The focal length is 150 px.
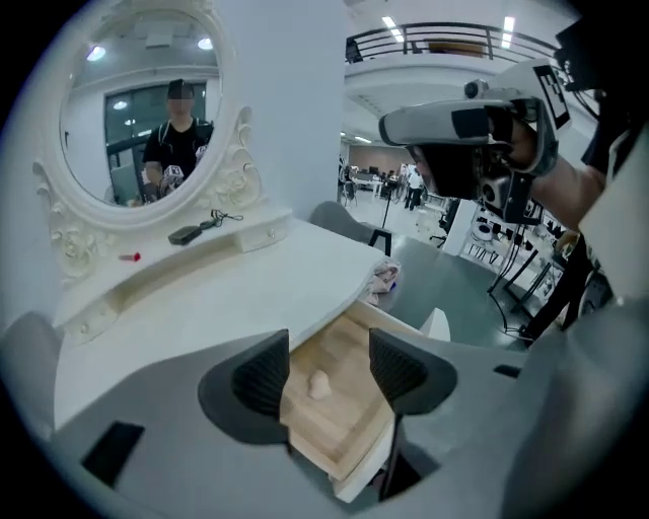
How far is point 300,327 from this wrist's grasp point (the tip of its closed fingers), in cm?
16.0

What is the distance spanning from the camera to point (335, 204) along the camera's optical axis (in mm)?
846

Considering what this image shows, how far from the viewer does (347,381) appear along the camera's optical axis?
276 millimetres

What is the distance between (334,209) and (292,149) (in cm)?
39.3

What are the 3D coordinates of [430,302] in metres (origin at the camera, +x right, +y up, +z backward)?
(1.034, -0.453, -1.317)

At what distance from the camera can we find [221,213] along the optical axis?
383 mm

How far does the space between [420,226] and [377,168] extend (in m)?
2.85

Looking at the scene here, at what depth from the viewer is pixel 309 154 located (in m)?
0.59

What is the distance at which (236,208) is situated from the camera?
0.44 m

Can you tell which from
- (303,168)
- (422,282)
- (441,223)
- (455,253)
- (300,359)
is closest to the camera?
(300,359)

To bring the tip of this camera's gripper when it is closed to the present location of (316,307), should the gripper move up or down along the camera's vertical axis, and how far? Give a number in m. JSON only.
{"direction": "down", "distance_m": 0.044}

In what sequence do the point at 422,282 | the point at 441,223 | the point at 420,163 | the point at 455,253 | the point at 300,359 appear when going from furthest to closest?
the point at 441,223 > the point at 455,253 > the point at 422,282 > the point at 300,359 > the point at 420,163

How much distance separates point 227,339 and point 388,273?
703mm

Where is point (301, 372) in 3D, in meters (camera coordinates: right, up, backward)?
(-0.054, -0.256, -0.290)

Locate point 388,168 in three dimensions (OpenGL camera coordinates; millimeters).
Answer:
(2296, 3241, -4931)

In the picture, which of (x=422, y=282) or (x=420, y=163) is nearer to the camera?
(x=420, y=163)

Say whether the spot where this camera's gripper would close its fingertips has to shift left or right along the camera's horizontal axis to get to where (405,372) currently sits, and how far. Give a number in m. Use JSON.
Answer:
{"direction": "right", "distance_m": 0.028}

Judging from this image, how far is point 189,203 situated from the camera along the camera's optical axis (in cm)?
32.0

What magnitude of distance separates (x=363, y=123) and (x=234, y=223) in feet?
16.46

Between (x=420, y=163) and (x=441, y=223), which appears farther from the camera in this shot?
(x=441, y=223)

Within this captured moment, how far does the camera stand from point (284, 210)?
476 mm

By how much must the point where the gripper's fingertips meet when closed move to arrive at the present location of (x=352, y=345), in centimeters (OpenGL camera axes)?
(5.8, -16.8, -24.0)

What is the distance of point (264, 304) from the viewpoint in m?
0.28

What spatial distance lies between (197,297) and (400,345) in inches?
15.35

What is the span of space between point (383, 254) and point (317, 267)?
0.21 m

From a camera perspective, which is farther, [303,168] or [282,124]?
[303,168]

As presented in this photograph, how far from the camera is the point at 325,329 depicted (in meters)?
0.38
